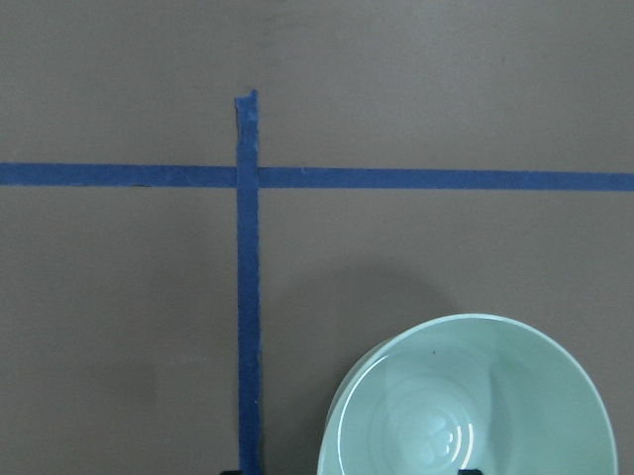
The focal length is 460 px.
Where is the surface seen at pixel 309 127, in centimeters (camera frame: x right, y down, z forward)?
(-0.4, -5.3, 21.6)

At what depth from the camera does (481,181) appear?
22.7 cm

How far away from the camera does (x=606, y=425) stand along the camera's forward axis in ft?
0.592

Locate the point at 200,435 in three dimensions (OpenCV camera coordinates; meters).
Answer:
(-0.050, 0.083, 0.196)

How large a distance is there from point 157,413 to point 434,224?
151 mm

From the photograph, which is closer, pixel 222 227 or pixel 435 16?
pixel 222 227

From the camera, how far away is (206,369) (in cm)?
19.9

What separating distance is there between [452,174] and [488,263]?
47 mm

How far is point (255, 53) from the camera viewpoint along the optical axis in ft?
0.703

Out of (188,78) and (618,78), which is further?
(618,78)

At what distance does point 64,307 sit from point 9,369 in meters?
0.032

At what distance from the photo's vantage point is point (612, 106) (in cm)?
24.4

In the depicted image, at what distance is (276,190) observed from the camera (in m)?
0.211

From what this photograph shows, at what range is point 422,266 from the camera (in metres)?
0.220

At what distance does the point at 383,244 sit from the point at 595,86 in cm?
14.6

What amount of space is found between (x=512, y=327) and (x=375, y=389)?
0.065 m

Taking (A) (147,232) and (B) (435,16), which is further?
(B) (435,16)

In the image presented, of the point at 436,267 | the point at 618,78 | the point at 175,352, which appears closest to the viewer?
the point at 175,352

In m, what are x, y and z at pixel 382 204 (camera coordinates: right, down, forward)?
(0.031, -0.017, 0.219)

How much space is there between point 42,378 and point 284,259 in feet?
0.364

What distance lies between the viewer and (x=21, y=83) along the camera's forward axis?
19.6 centimetres

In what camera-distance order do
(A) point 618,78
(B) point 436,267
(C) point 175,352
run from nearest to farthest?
(C) point 175,352 → (B) point 436,267 → (A) point 618,78

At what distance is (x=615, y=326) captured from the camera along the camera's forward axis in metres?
0.234
